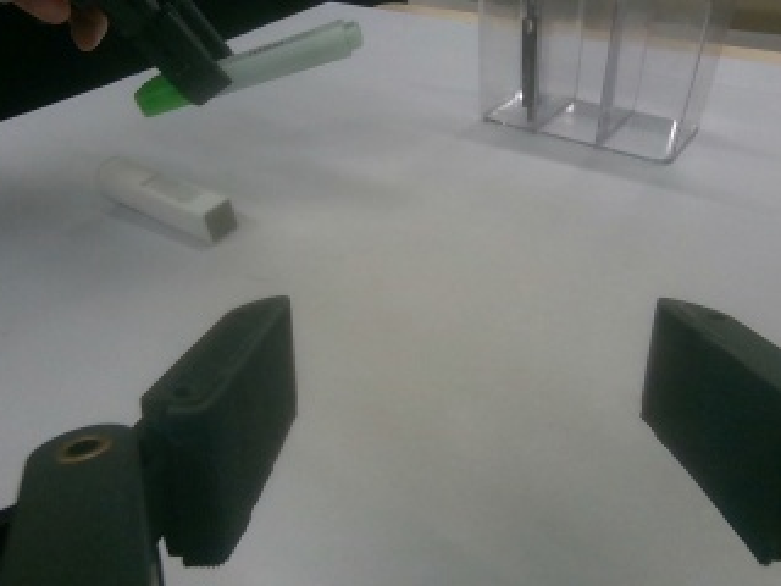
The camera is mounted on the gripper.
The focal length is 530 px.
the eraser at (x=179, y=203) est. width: 2.2 centimeters
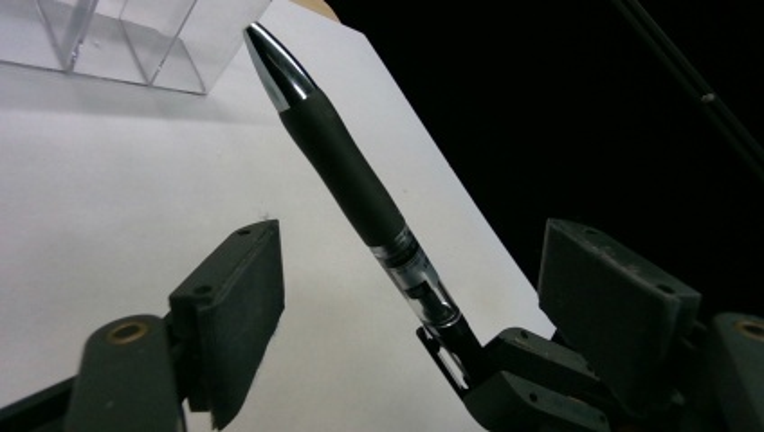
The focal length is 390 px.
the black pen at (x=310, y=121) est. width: 1.1 centimeters
